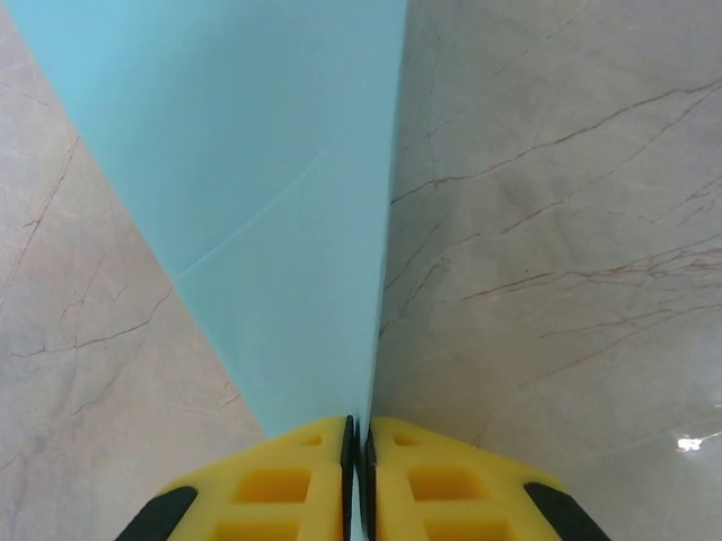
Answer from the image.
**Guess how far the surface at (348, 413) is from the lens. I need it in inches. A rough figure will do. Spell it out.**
four inches

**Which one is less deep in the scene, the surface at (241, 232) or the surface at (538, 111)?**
the surface at (538, 111)

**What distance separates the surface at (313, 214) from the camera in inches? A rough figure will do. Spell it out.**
four inches

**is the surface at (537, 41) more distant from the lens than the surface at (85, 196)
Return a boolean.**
false

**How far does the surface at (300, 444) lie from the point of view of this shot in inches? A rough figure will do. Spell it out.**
three inches

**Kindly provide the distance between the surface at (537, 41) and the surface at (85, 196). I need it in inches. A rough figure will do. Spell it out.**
five inches

